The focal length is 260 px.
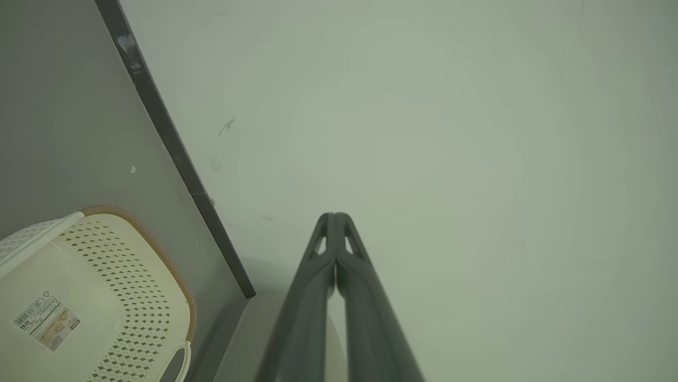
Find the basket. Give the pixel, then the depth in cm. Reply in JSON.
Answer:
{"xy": [95, 297], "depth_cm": 41.0}

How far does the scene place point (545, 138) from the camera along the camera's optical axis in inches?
19.12

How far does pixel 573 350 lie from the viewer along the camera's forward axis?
81.2 centimetres

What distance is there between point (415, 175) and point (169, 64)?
0.56m

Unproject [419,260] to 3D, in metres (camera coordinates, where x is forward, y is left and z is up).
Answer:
(0.700, -0.223, -0.208)

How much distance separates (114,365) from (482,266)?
804 mm

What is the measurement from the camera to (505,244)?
24.66 inches

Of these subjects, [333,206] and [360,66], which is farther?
[333,206]

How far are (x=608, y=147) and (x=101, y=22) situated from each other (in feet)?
3.31

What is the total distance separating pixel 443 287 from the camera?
74.5cm

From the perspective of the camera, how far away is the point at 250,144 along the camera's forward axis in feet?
1.91

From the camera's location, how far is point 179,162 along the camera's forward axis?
627 mm

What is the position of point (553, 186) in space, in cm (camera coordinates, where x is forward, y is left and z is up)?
(53.1, -45.7, -0.5)

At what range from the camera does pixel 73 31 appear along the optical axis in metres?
0.41

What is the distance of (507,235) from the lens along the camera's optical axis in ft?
2.01

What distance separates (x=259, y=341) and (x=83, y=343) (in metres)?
0.32

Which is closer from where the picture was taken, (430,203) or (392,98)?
(392,98)

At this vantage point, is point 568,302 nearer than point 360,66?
No
